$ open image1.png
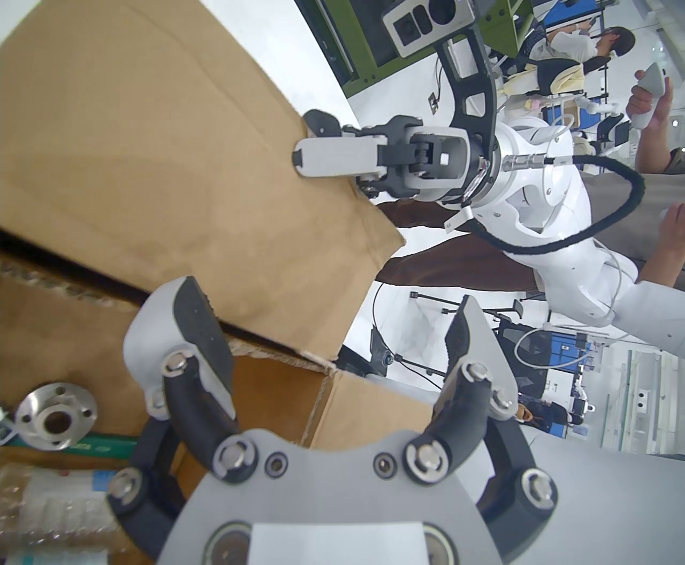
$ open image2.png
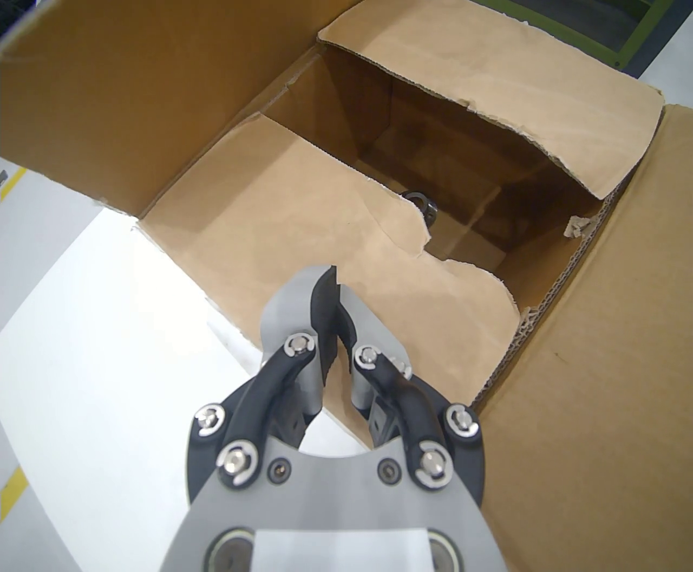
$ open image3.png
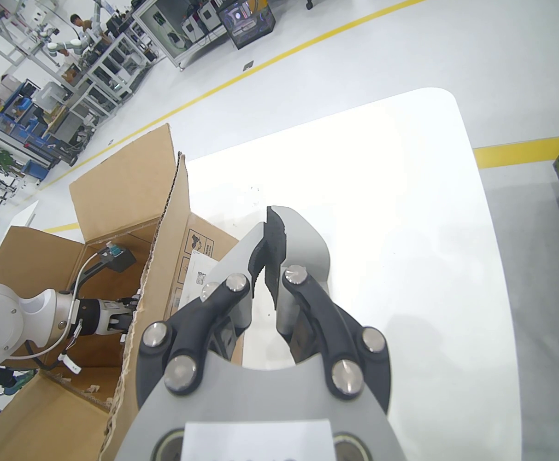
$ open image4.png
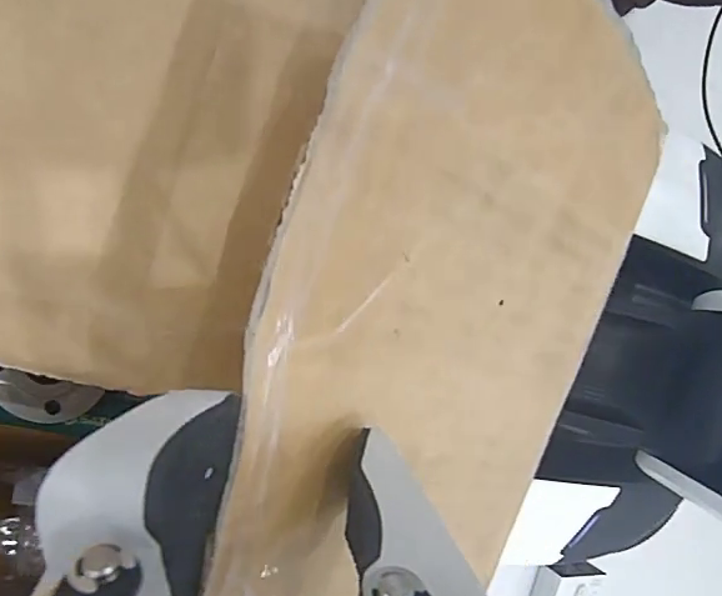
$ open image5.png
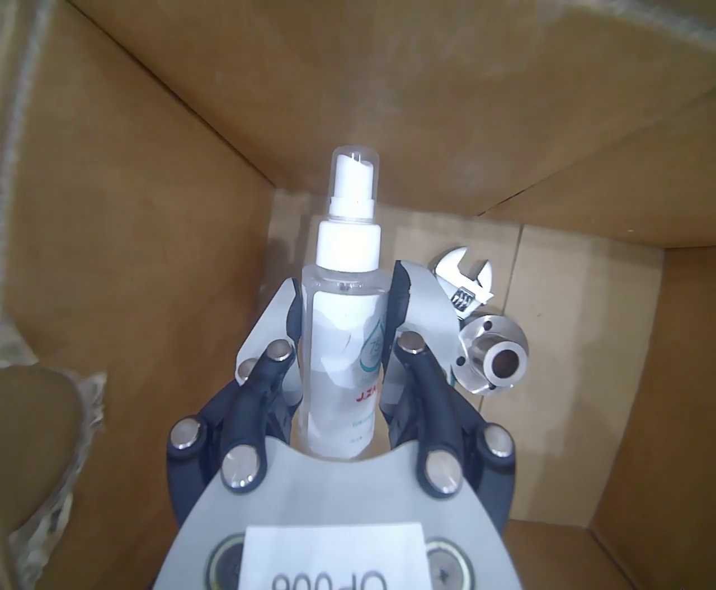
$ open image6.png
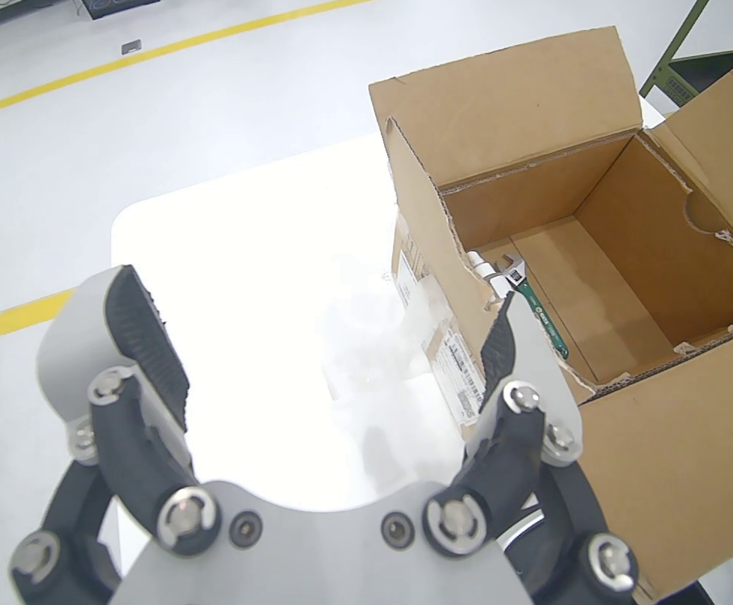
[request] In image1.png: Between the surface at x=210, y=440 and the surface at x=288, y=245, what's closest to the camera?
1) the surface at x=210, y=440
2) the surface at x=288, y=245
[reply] 1) the surface at x=210, y=440
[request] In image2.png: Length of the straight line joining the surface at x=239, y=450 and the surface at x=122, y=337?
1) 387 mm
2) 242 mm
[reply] 1) 387 mm
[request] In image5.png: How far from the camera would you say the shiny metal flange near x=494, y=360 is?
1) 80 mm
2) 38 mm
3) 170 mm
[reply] 3) 170 mm
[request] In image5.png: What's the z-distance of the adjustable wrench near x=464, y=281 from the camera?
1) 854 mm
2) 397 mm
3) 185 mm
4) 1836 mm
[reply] 3) 185 mm
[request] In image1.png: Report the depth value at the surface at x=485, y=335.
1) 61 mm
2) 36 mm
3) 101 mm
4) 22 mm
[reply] 3) 101 mm
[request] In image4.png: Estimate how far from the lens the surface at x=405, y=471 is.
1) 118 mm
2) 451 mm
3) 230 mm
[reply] 1) 118 mm
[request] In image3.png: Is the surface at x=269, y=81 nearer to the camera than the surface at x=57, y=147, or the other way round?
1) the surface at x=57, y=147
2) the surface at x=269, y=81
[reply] 2) the surface at x=269, y=81
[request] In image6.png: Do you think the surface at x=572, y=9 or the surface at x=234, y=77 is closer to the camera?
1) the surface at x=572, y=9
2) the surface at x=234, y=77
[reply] 2) the surface at x=234, y=77
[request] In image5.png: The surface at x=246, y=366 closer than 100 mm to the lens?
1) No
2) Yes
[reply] 2) Yes
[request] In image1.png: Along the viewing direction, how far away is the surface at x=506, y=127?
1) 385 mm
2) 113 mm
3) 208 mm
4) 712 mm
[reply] 3) 208 mm
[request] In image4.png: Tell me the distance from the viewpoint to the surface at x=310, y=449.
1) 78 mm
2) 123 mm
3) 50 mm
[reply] 2) 123 mm
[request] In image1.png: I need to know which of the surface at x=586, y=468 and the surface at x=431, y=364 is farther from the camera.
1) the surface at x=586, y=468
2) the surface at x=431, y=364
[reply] 2) the surface at x=431, y=364
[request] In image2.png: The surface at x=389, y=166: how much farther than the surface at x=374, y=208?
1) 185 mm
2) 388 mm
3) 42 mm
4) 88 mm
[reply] 1) 185 mm
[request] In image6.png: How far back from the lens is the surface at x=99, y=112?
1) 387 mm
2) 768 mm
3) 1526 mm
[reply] 3) 1526 mm
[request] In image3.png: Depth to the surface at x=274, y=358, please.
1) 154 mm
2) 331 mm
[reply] 2) 331 mm
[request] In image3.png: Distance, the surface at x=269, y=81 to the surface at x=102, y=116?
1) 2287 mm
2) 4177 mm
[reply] 2) 4177 mm
